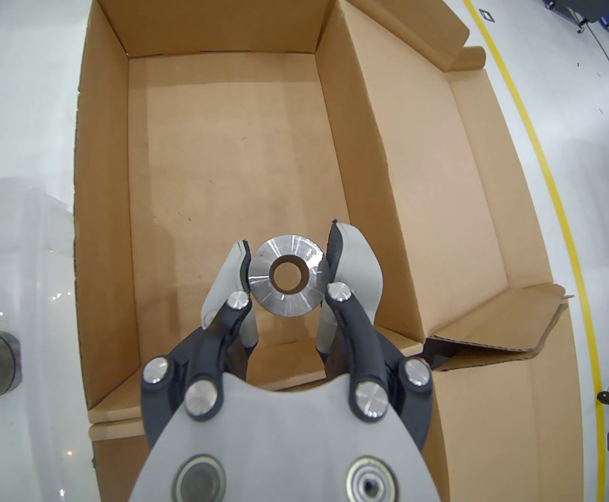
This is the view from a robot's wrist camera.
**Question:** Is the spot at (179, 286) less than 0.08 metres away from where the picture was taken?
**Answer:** no

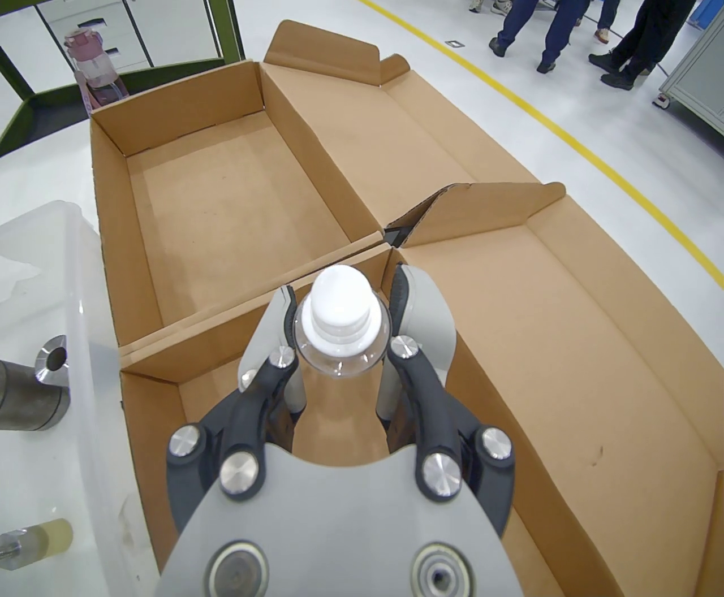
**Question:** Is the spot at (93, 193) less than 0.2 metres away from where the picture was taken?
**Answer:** no

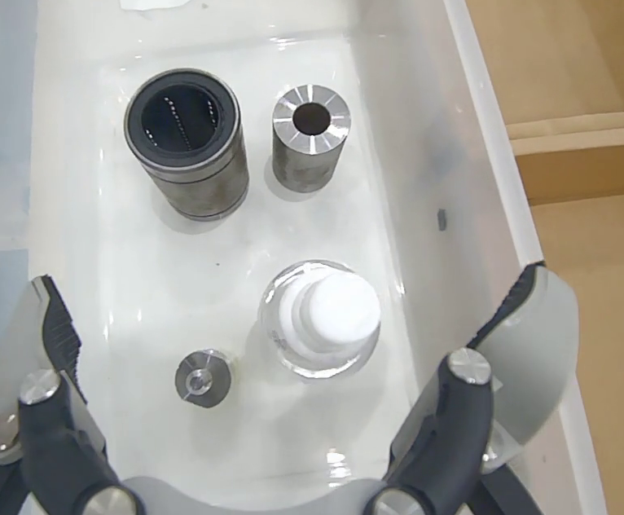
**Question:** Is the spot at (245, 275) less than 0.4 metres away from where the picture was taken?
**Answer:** yes

